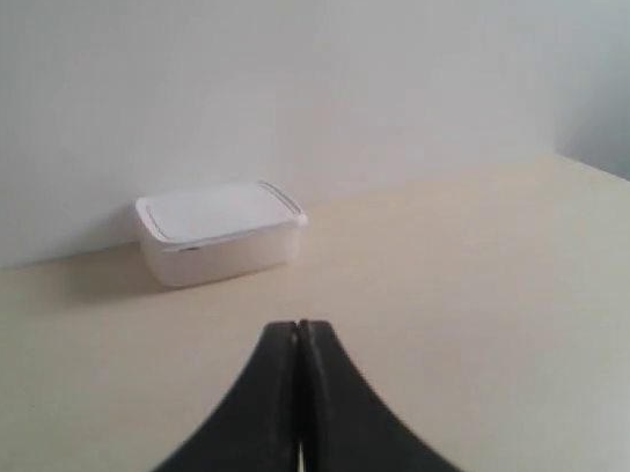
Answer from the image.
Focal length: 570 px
Tell me the distance from the viewpoint to the white container. Not visible? Then just say "n/a".

I'd say 0.624 metres.

